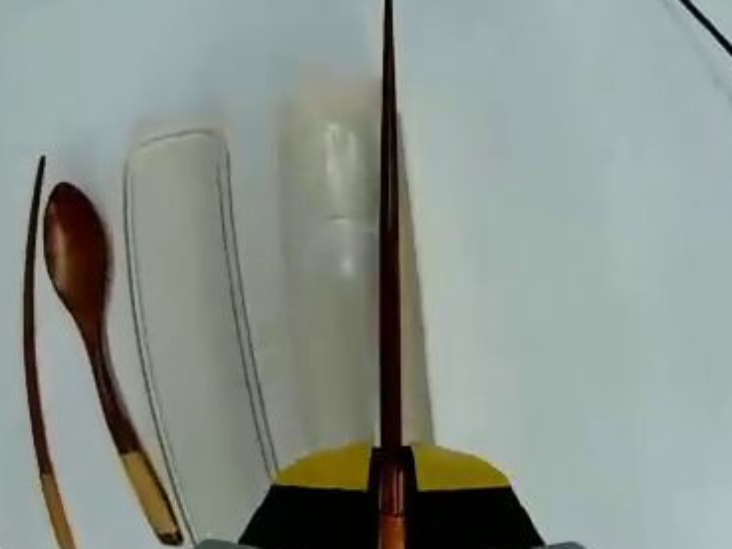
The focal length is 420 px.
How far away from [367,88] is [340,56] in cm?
2.5

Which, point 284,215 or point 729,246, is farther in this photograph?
point 729,246

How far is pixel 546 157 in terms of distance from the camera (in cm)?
19.8

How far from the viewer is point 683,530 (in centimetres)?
19.2

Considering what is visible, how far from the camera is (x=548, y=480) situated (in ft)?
0.615

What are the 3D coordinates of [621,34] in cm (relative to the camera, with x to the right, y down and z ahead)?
(17.2, -16.1, 21.0)

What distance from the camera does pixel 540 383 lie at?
19.0cm

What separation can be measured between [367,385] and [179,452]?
0.098 meters

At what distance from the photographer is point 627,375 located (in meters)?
0.194

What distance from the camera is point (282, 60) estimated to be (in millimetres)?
192

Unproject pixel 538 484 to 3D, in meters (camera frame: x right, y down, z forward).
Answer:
(0.089, 0.111, 0.187)

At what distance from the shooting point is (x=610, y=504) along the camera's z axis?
0.189m

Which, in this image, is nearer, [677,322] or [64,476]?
[64,476]

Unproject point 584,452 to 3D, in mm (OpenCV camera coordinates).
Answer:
(116, 98, 190)

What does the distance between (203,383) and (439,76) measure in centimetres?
19.0

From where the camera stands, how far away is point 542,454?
18.8cm

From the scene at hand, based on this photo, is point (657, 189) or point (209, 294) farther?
point (657, 189)

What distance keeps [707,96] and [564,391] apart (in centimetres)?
24.7

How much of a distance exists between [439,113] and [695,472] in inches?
11.23

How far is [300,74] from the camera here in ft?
0.630

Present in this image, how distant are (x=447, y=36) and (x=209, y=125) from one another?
0.441 ft
